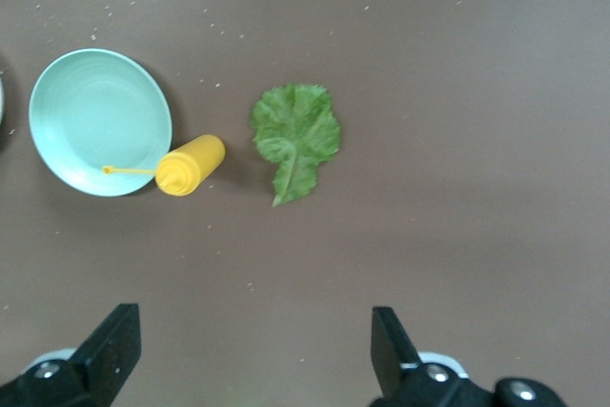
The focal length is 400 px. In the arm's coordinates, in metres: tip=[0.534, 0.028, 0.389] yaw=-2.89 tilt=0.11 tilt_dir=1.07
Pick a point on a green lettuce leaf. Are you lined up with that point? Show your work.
Green lettuce leaf: at (295, 126)
Going straight down, the gripper lands at: (296, 160)
Gap right in the picture: about 0.001 m
Gap up in the picture: about 0.046 m
Picture right, in the arm's axes = (cos(yaw), sin(yaw)) = (cos(-2.89), sin(-2.89)) = (-0.969, -0.249)
Picture up, in the arm's axes = (-sin(yaw), cos(yaw)) = (0.249, -0.969)
Move = gap right * picture right + gap up * picture up = 0.001 * (-0.969, -0.249) + 0.046 * (0.249, -0.969) = (0.010, -0.045) m
Goal = tip + move = (0.534, 0.028) + (0.010, -0.045) = (0.544, -0.017) m
Length of the move = sqrt(0.010^2 + (-0.045)^2) = 0.046 m
Lined up (within 0.02 m)? 0.046 >= 0.02, so no
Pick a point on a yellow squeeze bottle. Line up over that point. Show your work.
Yellow squeeze bottle: at (186, 165)
Going straight down, the gripper lands at: (296, 160)
Gap right in the picture: about -0.107 m
Gap up in the picture: about 0.018 m
Picture right, in the arm's axes = (cos(yaw), sin(yaw)) = (cos(-2.89), sin(-2.89)) = (-0.969, -0.249)
Picture up, in the arm's axes = (-sin(yaw), cos(yaw)) = (0.249, -0.969)
Move = gap right * picture right + gap up * picture up = -0.107 * (-0.969, -0.249) + 0.018 * (0.249, -0.969) = (0.108, 0.009) m
Goal = tip + move = (0.534, 0.028) + (0.108, 0.009) = (0.642, 0.037) m
Length of the move = sqrt(0.108^2 + 0.009^2) = 0.108 m
Already lined up (within 0.02 m)? 0.108 >= 0.02, so no
